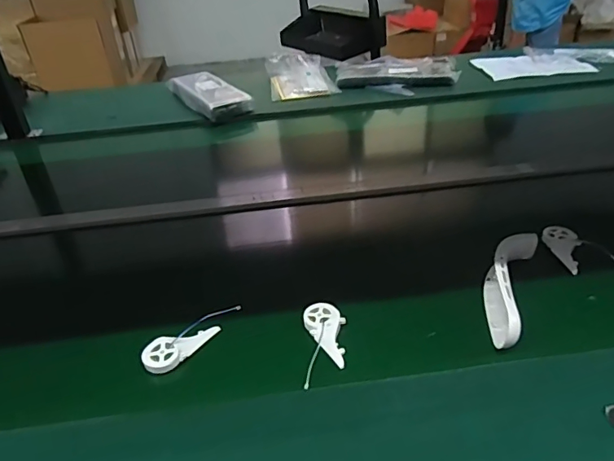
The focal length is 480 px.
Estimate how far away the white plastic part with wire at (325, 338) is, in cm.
56.9
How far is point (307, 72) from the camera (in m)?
1.37
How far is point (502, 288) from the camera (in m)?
0.59
